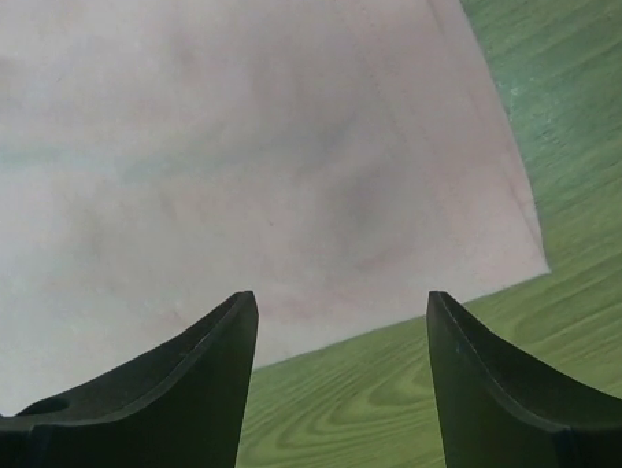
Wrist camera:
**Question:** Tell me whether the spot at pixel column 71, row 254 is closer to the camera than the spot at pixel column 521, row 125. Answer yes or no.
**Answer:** no

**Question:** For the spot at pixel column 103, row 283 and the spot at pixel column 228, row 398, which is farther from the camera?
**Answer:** the spot at pixel column 103, row 283

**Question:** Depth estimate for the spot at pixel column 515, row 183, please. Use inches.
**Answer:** 7.3 inches

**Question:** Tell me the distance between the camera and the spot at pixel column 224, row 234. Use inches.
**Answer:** 7.8 inches

